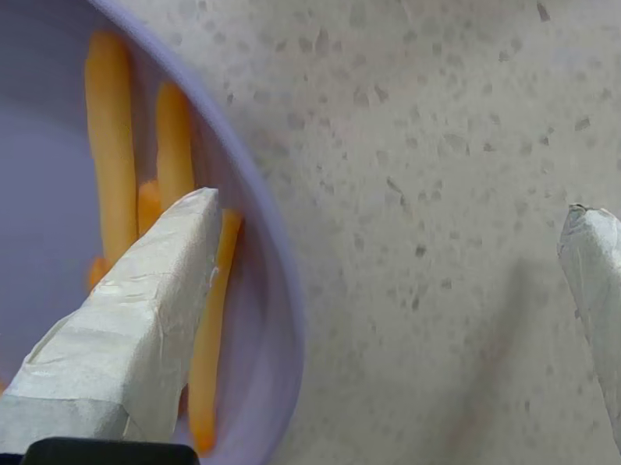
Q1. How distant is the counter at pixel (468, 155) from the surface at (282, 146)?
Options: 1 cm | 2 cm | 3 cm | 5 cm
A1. 5 cm

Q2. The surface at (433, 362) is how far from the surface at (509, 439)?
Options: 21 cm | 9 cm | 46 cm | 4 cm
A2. 4 cm

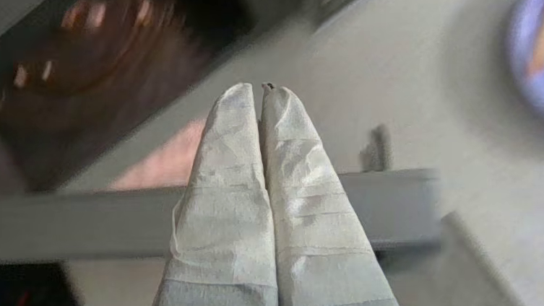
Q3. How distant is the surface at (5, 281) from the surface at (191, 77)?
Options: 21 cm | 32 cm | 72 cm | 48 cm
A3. 32 cm

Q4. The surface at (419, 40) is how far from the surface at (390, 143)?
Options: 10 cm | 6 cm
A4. 10 cm

